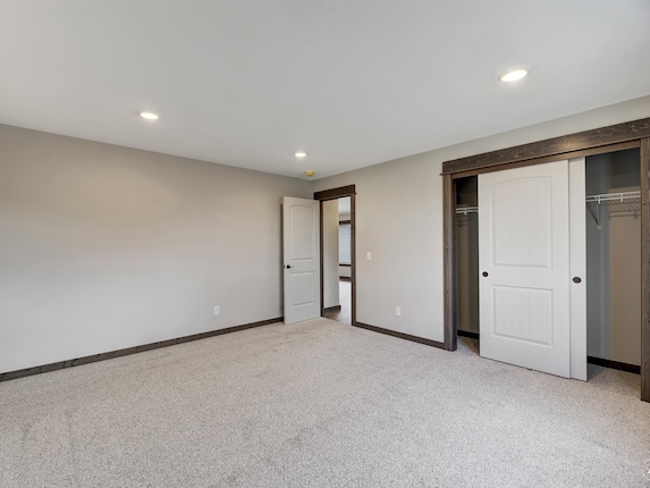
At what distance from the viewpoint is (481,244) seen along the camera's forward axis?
141 inches

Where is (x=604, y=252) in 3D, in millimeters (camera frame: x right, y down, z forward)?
(2757, 85, 3272)

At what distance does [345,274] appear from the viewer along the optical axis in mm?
10864

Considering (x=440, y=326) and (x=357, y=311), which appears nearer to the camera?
(x=440, y=326)

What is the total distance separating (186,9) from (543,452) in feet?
10.3

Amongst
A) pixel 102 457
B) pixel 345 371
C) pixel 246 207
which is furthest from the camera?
pixel 246 207

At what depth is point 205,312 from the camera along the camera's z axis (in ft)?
13.8

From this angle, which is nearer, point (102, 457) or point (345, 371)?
point (102, 457)

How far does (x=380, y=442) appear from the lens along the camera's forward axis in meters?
2.02

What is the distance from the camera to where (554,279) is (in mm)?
3097

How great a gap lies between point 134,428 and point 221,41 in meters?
2.53

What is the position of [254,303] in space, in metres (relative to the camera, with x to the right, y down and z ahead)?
(-1.07, 0.90, 4.74)

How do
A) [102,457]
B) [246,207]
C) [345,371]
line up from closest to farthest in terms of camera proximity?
[102,457] < [345,371] < [246,207]

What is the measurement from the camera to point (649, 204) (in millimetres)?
2535

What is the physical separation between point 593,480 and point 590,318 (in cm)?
214

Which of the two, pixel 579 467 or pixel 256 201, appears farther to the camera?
pixel 256 201

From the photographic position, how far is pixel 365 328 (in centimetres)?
467

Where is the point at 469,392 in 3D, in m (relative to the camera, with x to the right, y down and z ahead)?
(1.21, 1.25, 2.73)

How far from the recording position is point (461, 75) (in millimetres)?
2186

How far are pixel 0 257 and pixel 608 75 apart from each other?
5152 mm

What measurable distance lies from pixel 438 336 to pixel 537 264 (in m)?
1.33

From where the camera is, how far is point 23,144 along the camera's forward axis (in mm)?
2919

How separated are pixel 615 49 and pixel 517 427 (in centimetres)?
244
